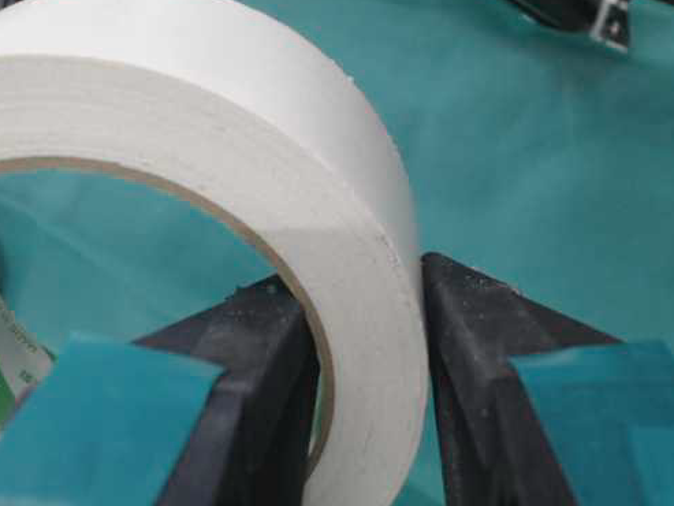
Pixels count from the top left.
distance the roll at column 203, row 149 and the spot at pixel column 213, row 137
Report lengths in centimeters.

0.2

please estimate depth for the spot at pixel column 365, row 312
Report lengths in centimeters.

12.2

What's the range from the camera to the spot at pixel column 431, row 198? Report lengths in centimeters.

41.1

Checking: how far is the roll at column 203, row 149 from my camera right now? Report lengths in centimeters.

11.0

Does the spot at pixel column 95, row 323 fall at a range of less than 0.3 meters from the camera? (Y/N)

N

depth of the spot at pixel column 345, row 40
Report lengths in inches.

18.0

